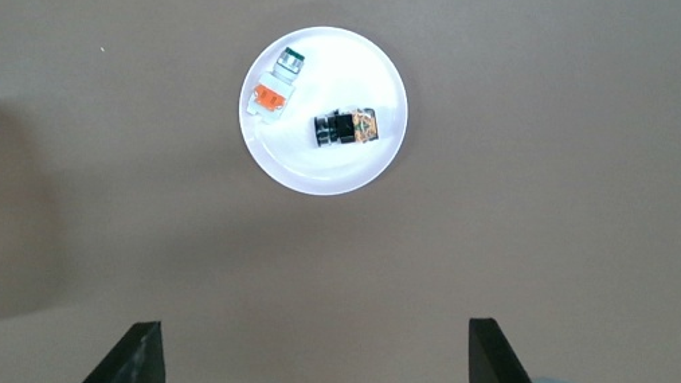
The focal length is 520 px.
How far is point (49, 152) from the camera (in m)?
0.60
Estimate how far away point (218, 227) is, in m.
0.61
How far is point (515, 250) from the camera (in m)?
0.60
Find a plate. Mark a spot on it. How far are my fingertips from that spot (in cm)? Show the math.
Where the fingertips would meet: pixel (315, 329), depth ~ 16.4 cm
Plate: pixel (348, 74), depth ~ 57.8 cm
Ahead = object depth - fingertip depth = 57.8 - 16.4 = 41.4 cm
Right of the fingertips ~ 1.0 cm
Down from the fingertips ~ -13.3 cm
Total distance = sqrt(ahead**2 + right**2 + down**2) = sqrt(41.4**2 + 1.0**2 + (-13.3)**2) = 43.5 cm
